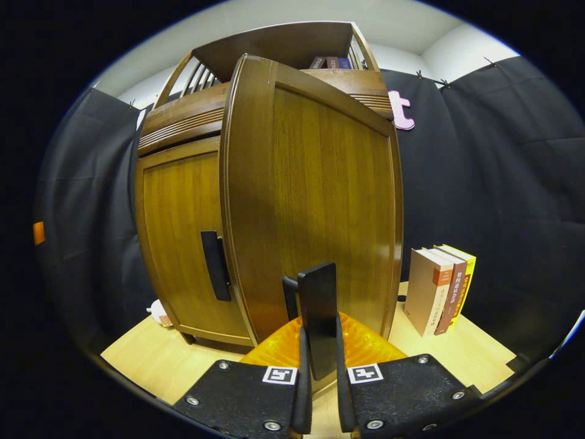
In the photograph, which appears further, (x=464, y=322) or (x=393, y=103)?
(x=393, y=103)

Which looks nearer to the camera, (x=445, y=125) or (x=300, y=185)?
(x=300, y=185)

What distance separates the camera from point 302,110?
16.9cm

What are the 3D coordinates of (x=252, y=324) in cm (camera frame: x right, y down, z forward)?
(-3.6, 9.6, 13.6)

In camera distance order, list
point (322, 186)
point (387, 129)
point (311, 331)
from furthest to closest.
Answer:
point (387, 129) > point (322, 186) > point (311, 331)

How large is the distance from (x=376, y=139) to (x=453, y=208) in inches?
36.85

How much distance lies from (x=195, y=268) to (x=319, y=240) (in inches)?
12.62

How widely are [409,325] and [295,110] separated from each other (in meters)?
0.742

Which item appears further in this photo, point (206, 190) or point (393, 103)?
point (393, 103)

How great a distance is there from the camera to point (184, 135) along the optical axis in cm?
33.9

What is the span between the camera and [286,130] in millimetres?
161

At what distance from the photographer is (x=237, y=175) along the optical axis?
12.9 centimetres

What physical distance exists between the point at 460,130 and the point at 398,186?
1071 mm

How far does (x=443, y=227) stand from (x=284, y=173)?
106.2cm

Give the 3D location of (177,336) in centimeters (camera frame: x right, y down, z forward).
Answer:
(-45.4, 47.7, 50.3)

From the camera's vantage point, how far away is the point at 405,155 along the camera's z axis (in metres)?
0.845

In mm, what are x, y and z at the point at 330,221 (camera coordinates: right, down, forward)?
(40, 2, 201)

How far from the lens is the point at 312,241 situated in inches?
7.36

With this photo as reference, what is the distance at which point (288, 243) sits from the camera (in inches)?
6.59

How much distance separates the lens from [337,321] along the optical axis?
0.120 meters

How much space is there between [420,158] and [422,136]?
163 millimetres

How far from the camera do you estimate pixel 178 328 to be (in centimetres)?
43.6

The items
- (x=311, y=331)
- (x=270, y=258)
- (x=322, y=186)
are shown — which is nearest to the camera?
(x=311, y=331)
